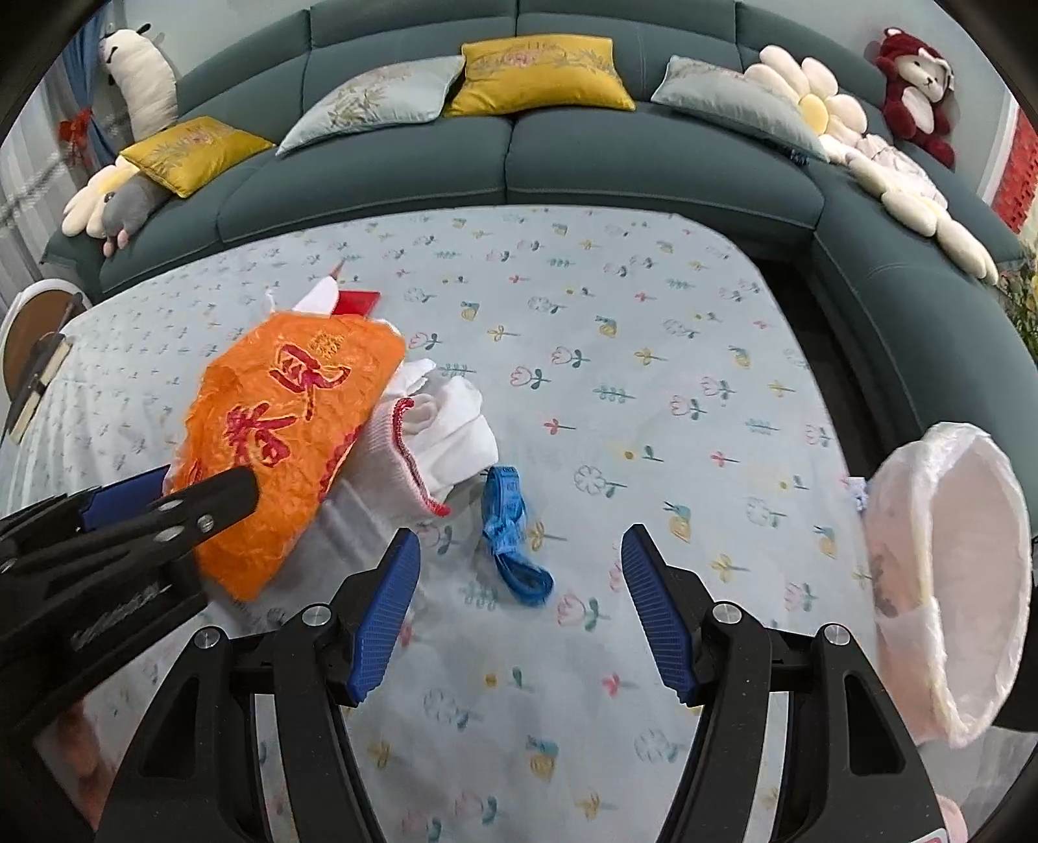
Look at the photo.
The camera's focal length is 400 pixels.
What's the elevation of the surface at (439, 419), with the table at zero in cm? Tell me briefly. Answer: It's 4 centimetres up.
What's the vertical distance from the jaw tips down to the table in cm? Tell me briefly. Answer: The tips are 6 centimetres up.
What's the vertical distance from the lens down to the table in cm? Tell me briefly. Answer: It's 19 centimetres up.
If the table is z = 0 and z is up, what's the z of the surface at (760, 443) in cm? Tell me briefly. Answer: Its height is 0 centimetres.
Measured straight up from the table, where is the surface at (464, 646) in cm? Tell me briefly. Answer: It's 0 centimetres up.
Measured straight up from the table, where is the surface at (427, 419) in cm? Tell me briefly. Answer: It's 4 centimetres up.
